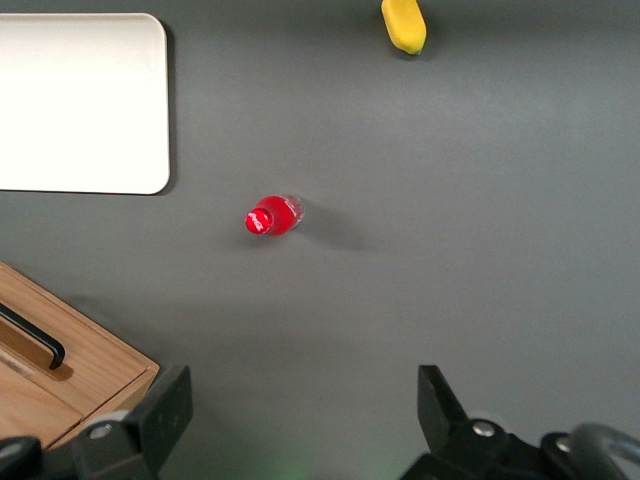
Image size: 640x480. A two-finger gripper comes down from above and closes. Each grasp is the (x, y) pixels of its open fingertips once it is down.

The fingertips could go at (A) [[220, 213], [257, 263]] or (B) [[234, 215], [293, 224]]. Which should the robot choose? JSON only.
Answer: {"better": "B", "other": "misses"}

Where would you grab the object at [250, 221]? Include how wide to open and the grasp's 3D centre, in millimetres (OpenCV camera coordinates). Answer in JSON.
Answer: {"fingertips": [[260, 197], [276, 238]], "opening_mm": 51, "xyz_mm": [-65, -26, 450]}

